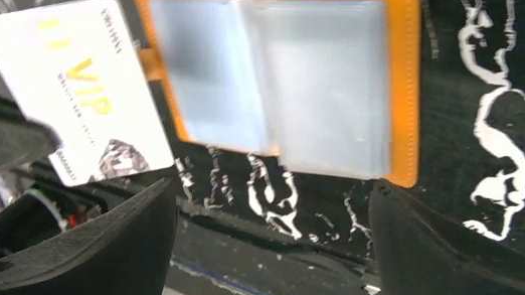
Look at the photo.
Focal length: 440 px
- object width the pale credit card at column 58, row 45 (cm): 5.2
